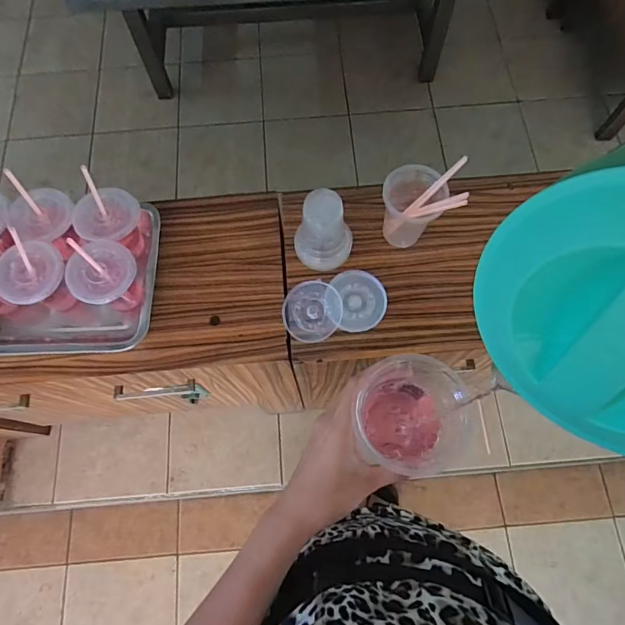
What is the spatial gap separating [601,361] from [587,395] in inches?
0.83

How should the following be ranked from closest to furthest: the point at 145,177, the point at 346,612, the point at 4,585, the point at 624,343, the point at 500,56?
the point at 624,343, the point at 346,612, the point at 4,585, the point at 145,177, the point at 500,56

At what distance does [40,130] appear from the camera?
5.118 ft

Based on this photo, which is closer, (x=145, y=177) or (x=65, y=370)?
(x=65, y=370)

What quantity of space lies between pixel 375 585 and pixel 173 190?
4.612 ft

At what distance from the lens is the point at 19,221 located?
645 mm

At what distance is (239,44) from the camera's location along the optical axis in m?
1.625

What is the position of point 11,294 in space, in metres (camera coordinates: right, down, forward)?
(-0.412, -0.025, 0.610)

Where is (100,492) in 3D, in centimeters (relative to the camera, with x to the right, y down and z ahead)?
(-55.1, 46.7, 115.5)

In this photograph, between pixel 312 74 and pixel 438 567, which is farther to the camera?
pixel 312 74

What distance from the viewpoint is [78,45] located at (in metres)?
1.694

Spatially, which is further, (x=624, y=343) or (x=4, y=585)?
(x=4, y=585)

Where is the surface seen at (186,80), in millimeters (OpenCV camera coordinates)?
(-456, -843, 1618)

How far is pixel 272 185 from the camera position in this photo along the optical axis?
1.475 m

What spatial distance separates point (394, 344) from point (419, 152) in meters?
0.995

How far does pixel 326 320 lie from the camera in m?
0.667

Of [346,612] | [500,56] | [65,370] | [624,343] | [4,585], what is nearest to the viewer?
[624,343]

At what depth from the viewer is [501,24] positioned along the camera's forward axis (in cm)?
163.4

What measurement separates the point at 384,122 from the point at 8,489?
1548 mm

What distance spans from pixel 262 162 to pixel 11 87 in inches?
39.89

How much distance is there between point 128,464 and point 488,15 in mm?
1930

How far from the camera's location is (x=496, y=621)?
0.968 ft

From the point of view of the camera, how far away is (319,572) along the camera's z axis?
34.7cm
